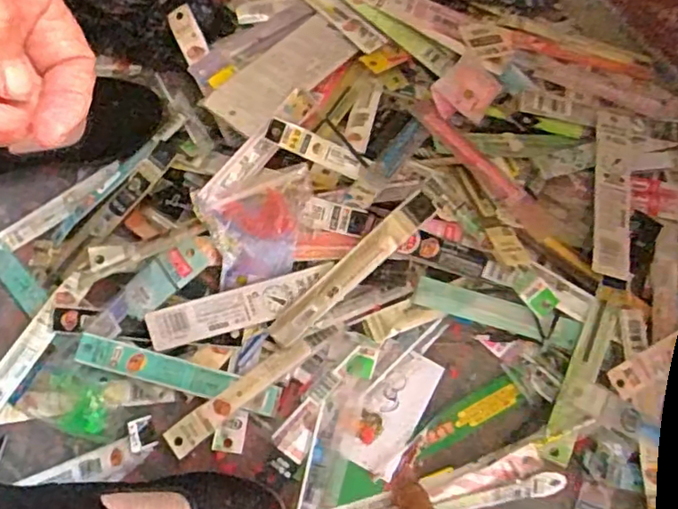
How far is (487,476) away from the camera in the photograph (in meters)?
0.396

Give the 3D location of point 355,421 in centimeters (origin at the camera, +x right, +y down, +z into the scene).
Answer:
(1.4, 14.5, 50.9)

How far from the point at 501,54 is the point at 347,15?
0.520 ft

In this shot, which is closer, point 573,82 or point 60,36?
point 60,36

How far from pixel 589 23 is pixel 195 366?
548 mm

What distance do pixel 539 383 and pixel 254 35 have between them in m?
0.422

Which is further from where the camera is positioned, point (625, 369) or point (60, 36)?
point (625, 369)

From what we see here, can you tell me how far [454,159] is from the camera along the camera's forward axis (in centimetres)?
54.1

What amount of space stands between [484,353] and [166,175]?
0.338m

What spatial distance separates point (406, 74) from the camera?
1.883 feet

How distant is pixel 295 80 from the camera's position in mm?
549

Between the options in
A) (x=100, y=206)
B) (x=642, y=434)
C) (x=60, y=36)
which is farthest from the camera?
(x=100, y=206)

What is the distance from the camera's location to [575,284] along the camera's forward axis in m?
0.527

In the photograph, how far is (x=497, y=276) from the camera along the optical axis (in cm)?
51.3

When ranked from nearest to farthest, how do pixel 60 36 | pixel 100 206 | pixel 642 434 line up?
pixel 60 36 → pixel 642 434 → pixel 100 206

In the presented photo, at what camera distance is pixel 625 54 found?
619 mm

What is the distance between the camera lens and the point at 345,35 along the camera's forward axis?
1.896 ft

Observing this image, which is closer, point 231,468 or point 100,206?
point 231,468

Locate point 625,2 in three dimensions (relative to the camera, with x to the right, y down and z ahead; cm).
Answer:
(30.4, -26.8, 62.4)

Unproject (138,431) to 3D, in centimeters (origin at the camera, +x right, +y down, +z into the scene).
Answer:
(-17.3, 15.2, 50.5)

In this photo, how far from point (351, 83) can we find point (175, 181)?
0.634 feet

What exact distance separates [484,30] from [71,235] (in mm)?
452

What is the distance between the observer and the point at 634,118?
58.9 cm
